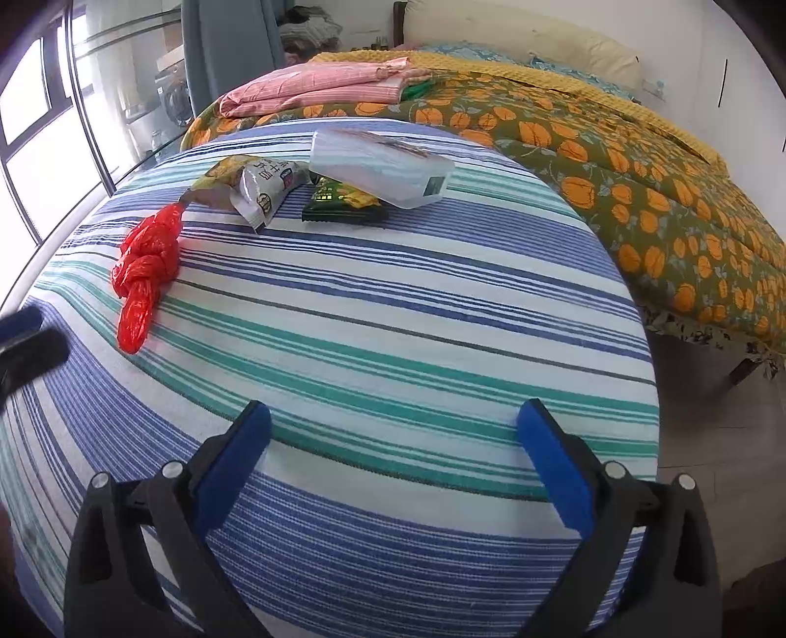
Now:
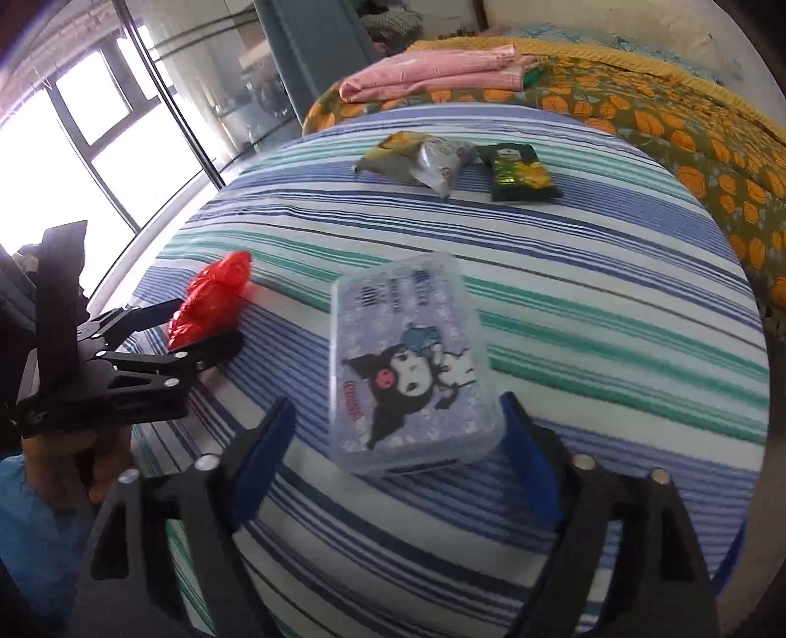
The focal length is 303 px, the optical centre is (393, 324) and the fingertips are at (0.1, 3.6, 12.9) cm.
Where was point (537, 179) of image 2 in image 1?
[360, 198]
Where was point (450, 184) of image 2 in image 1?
[268, 211]
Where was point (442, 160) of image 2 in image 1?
[261, 185]
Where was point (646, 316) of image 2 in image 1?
[467, 362]
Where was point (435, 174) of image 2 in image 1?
[252, 202]
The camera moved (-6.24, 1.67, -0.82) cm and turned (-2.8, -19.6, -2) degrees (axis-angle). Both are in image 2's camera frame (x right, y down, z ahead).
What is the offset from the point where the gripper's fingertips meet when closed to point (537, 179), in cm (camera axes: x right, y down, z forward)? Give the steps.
In image 1: (360, 198)
Lens distortion: too large to triangulate
Depth ≈ 17.7 cm
Right of the camera ≈ 10.1 cm
Down from the camera ≈ -10.2 cm
Offset = (right, down, depth) − fingertips = (10.1, -10.2, 17.7) − (0.1, 3.6, 12.9) = (10.0, -13.8, 4.8) cm
Between the fingers? no
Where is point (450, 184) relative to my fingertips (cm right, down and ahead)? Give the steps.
In image 1: (268, 211)
Lens distortion: too large to triangulate
Depth ≈ 20.8 cm
Right of the camera ≈ 4.3 cm
Down from the camera ≈ -10.6 cm
Offset = (right, down, depth) − fingertips = (4.3, -10.6, 20.8) − (0.1, 3.6, 12.9) = (4.2, -14.2, 7.9) cm
Between the fingers? no
